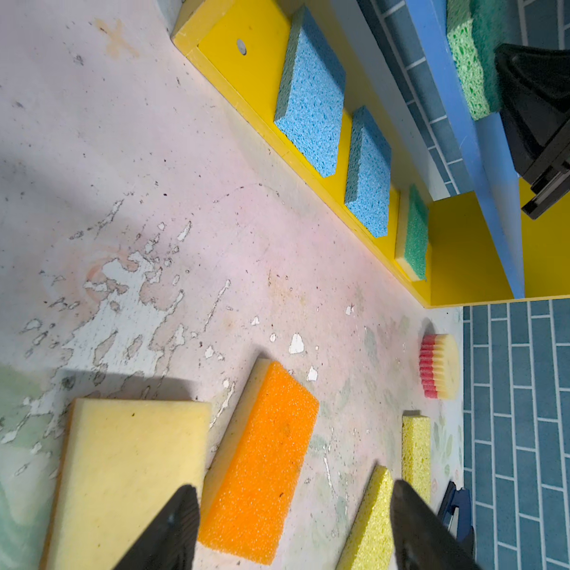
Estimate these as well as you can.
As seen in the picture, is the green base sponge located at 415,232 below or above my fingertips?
In the picture, the green base sponge located at 415,232 is above the fingertips.
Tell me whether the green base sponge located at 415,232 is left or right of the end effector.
Going by the photo, right.
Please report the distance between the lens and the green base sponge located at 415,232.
It's roughly 0.46 meters from the lens.
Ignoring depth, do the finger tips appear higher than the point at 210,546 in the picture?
Yes.
